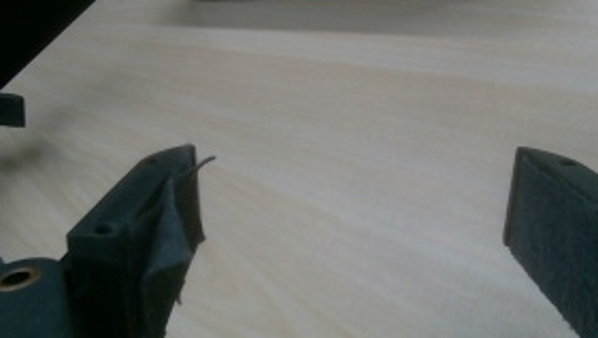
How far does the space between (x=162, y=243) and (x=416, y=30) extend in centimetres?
19.9

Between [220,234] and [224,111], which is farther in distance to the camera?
[224,111]

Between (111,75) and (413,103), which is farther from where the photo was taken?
(111,75)

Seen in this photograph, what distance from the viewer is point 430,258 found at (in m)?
0.164

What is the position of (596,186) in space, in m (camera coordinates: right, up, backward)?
(0.050, -0.003, -0.077)

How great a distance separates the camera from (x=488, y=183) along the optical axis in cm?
17.0

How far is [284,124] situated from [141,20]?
26.1cm

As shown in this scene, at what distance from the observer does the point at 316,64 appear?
262mm

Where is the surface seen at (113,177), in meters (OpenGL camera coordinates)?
(-0.115, -0.005, -0.291)

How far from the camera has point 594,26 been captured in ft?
0.612

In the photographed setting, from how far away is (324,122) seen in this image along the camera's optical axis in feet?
0.759

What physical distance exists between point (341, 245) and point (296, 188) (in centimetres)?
4.0

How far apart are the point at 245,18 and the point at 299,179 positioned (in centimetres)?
17.0

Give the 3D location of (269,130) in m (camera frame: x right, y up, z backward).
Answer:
(-0.016, 0.021, -0.247)

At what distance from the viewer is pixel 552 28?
0.646ft

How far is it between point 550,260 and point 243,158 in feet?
0.578

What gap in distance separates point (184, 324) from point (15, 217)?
0.190 meters

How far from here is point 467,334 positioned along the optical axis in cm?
14.5

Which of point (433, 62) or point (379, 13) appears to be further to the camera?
point (379, 13)

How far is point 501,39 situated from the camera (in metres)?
0.207

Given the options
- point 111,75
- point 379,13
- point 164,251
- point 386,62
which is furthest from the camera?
point 111,75

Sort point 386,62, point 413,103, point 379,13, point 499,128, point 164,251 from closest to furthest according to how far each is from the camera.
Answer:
point 164,251
point 499,128
point 413,103
point 386,62
point 379,13

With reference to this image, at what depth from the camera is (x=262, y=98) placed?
267 millimetres
